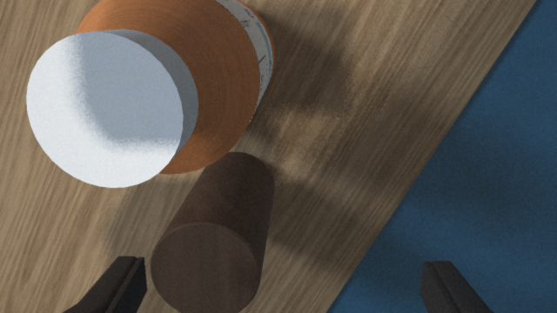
Find the distance between the point at column 294, row 261 and the camera. Report lengths in millimetres. Leave out the unit. -> 226
Which one is farther, camera-wise: the cylinder at column 217, row 238 or the point at column 76, row 251? -> point at column 76, row 251
Estimate the distance that separates the point at column 421, row 68 and the point at column 76, row 251. Report lengths in millimetres. Leave out the unit. -> 189
